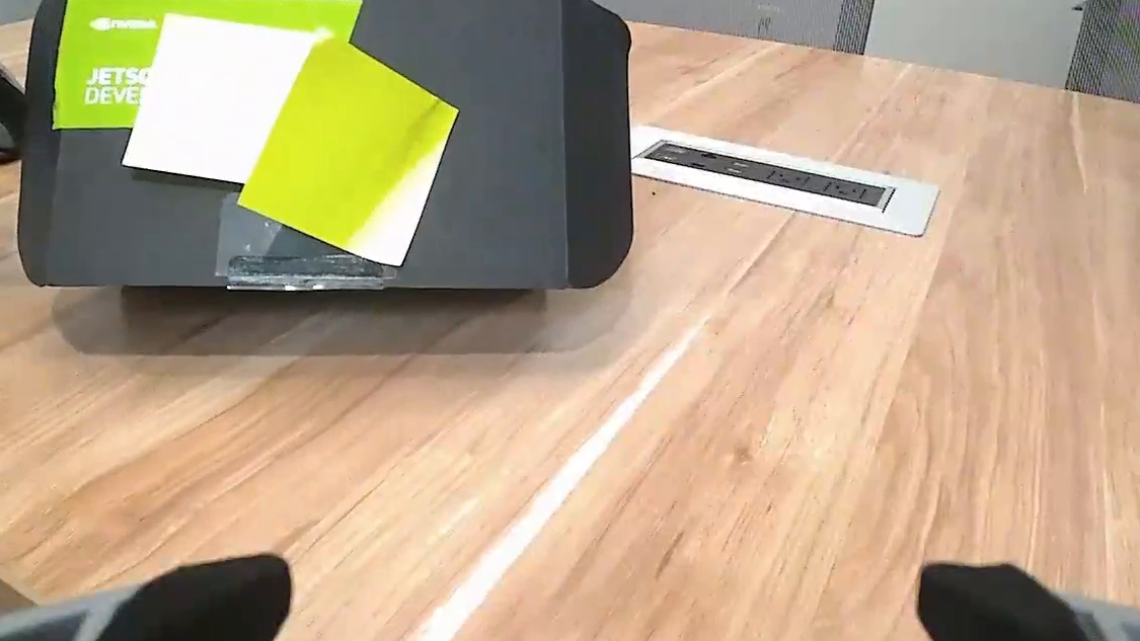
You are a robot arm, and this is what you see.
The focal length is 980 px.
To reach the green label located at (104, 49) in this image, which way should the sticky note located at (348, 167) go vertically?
up
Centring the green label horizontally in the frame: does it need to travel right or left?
right
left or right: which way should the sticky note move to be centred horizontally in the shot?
right
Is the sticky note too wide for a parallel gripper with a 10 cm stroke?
no
